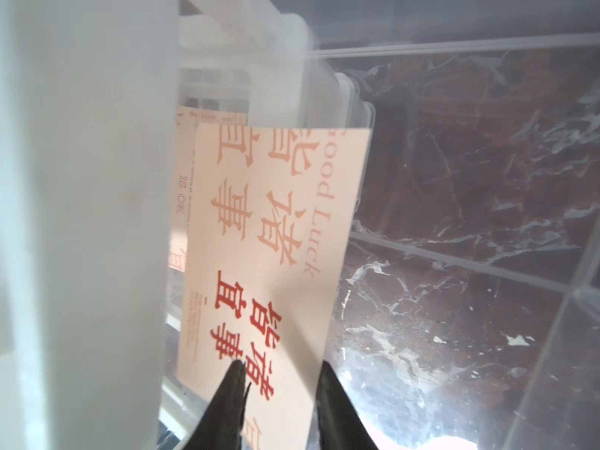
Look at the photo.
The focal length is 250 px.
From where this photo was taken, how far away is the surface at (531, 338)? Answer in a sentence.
The camera is 199 mm from the surface at (531, 338).
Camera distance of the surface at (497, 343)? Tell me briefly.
208 mm.
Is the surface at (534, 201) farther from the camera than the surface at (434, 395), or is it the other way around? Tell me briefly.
The surface at (434, 395), I'd say.
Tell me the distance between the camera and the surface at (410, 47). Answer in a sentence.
The camera is 208 mm from the surface at (410, 47).
